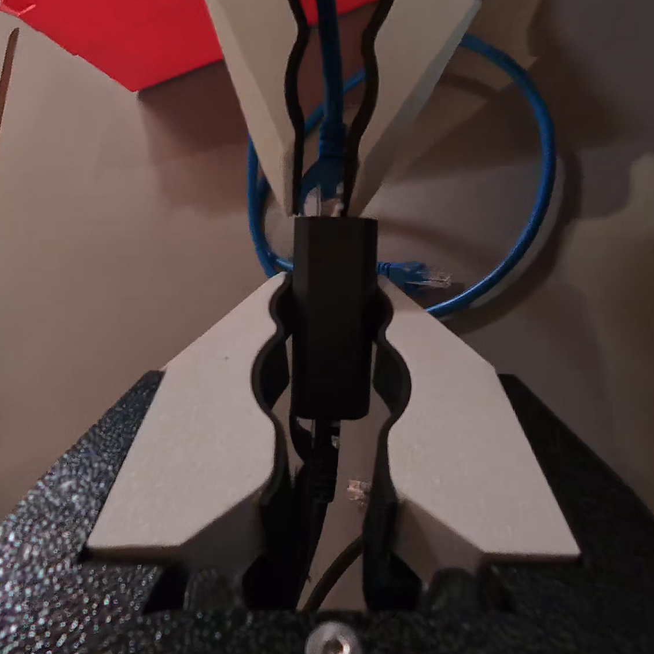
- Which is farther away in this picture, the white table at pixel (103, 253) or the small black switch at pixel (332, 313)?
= white table
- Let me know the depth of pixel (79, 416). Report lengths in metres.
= 0.329
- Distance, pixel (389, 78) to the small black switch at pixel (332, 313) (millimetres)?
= 60
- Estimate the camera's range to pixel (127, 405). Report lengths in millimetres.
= 86
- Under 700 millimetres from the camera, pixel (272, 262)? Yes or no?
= yes
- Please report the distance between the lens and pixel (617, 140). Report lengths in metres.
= 0.211
